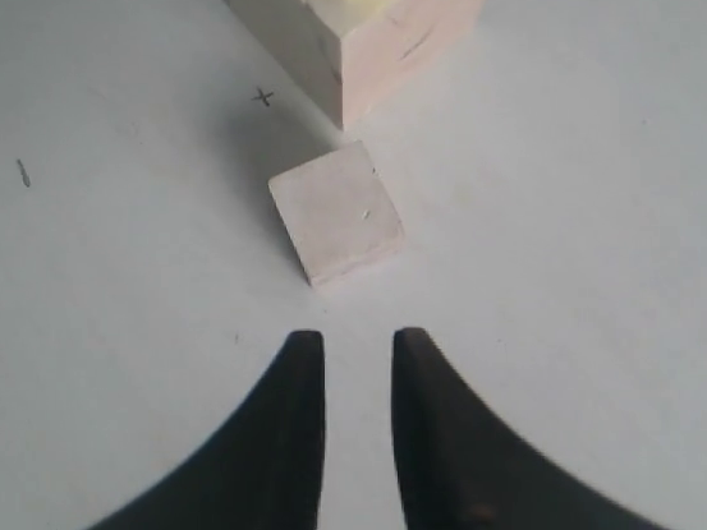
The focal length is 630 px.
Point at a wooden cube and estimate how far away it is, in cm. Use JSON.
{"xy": [348, 47], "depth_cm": 20.8}
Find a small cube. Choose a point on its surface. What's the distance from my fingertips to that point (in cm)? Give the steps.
Where the fingertips would meet: pixel (359, 378), depth ≈ 12.0 cm
Small cube: pixel (334, 206), depth ≈ 22.5 cm
Ahead = object depth − fingertip depth = 22.5 − 12.0 = 10.5 cm
Right of the fingertips ≈ -0.8 cm
Down from the fingertips ≈ -3.2 cm
Straight-line distance = √(ahead² + right² + down²) = √(10.5² + (-0.8)² + (-3.2)²) = 11.0 cm
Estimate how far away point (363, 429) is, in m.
0.242
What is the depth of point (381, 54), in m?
0.233
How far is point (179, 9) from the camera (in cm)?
29.3
